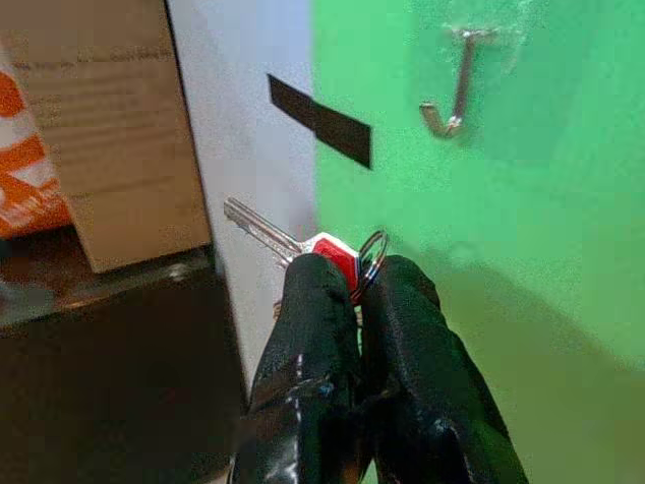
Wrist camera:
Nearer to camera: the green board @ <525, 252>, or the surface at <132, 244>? The green board @ <525, 252>
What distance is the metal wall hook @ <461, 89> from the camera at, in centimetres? Approx. 11.0 cm
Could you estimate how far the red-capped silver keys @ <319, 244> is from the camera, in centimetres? Approx. 11.2 cm
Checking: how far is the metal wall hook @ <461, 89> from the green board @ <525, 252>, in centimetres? Approx. 4.6 cm
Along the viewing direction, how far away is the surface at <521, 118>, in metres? Approx. 0.098 m
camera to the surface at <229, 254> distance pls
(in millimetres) Approx. 533 mm
